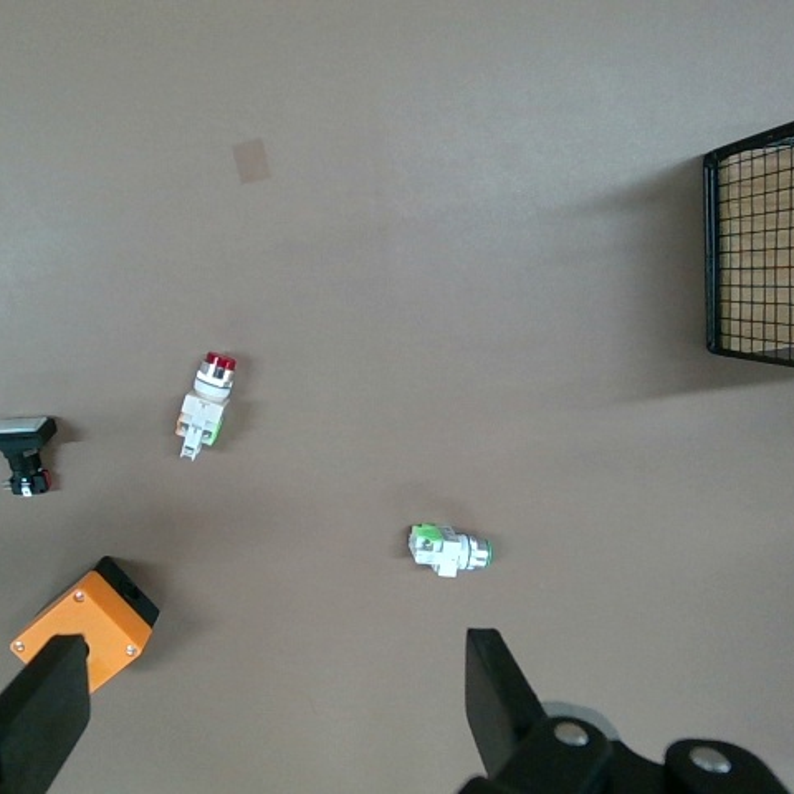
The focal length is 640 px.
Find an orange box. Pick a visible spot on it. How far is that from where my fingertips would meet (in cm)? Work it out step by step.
Where the fingertips would meet: at (280, 646), depth ≈ 16.4 cm
Orange box: at (105, 607), depth ≈ 48.8 cm
Forward = object depth - fingertip depth = 48.8 - 16.4 = 32.4 cm
Right of the fingertips ≈ -15.5 cm
Down from the fingertips ≈ 9.4 cm
Total distance = √(forward² + right² + down²) = √(32.4² + (-15.5)² + 9.4²) = 37.1 cm
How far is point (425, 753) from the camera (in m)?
0.584
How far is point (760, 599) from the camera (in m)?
0.557
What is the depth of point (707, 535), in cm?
54.5
